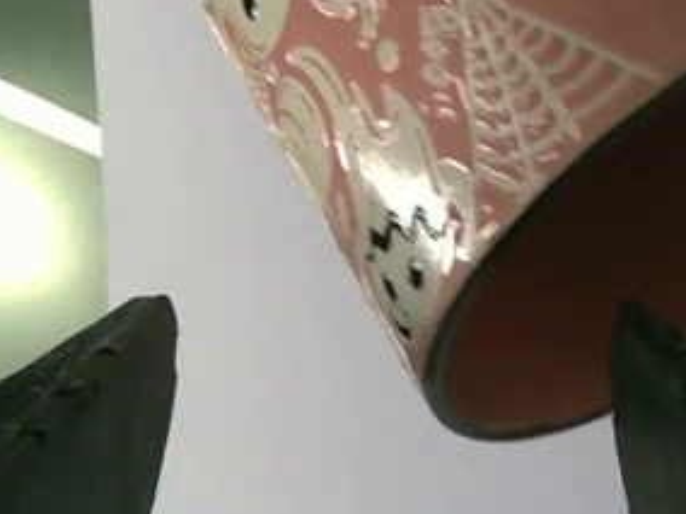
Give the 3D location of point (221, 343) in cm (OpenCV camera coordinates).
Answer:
(-9.2, 6.6, 80.9)

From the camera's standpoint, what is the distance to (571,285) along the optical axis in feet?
0.59

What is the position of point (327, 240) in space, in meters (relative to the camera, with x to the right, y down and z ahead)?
(-0.010, -0.013, 0.782)

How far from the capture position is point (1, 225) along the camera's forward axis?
102.7cm

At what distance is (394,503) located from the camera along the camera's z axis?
0.72m

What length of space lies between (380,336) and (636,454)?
0.61 m

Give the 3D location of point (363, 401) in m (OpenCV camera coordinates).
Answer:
(0.016, 0.101, 0.741)

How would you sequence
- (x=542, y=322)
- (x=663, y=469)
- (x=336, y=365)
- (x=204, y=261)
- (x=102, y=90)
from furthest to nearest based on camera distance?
(x=102, y=90) > (x=204, y=261) > (x=336, y=365) > (x=542, y=322) > (x=663, y=469)

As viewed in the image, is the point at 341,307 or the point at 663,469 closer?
the point at 663,469

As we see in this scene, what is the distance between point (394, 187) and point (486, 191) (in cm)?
1.7

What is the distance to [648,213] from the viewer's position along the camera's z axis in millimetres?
183

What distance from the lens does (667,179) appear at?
0.598 feet

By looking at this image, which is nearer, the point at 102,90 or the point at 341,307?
the point at 341,307

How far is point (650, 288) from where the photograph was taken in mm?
182

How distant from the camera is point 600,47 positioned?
117 millimetres

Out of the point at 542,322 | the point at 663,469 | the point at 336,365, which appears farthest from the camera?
the point at 336,365

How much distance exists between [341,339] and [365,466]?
92mm

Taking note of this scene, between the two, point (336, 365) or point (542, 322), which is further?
point (336, 365)

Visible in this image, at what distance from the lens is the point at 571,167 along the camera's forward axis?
0.12 metres

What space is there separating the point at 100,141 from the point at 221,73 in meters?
0.13

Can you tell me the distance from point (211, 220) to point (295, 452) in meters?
0.20

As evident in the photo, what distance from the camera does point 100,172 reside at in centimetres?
90.0

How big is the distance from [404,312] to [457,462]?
57.8 centimetres
